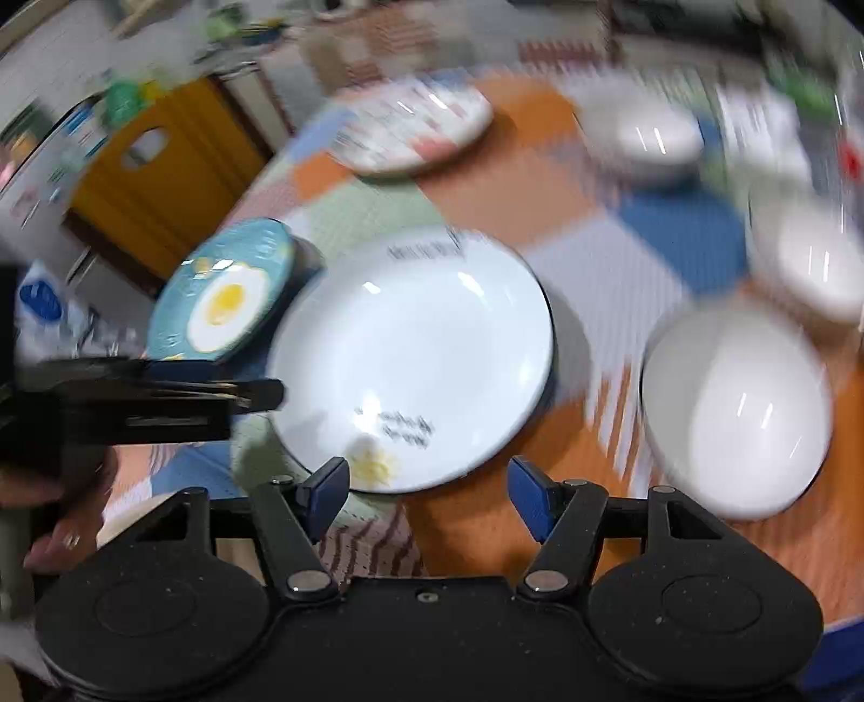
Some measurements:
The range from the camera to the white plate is two hundred eighty-three millimetres.
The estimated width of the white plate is one hundred ninety-nine millimetres.
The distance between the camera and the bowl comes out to one hundred ninety-two millimetres.
